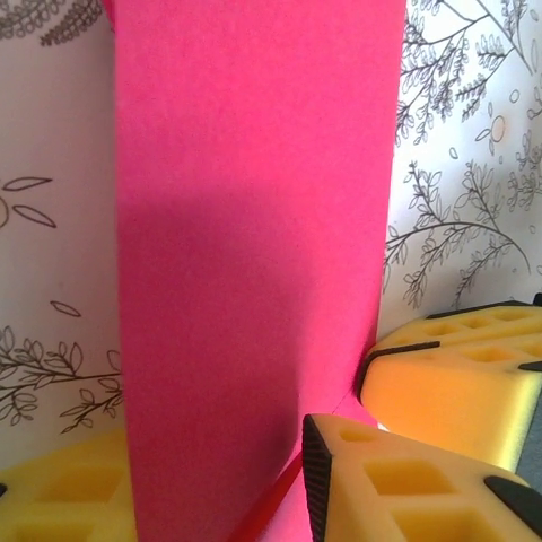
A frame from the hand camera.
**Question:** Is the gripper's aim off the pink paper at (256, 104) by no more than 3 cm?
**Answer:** no

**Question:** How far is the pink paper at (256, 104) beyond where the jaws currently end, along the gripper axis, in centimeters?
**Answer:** Around 1.0 cm forward.

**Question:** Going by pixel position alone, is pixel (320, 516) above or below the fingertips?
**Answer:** Pixel (320, 516) appears below the fingertips in the picture.

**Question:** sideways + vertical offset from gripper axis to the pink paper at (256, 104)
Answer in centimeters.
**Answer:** It's 0.2 cm right and 6.5 cm up.

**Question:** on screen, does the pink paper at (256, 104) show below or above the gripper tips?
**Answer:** In the picture, the pink paper at (256, 104) is above the gripper tips.

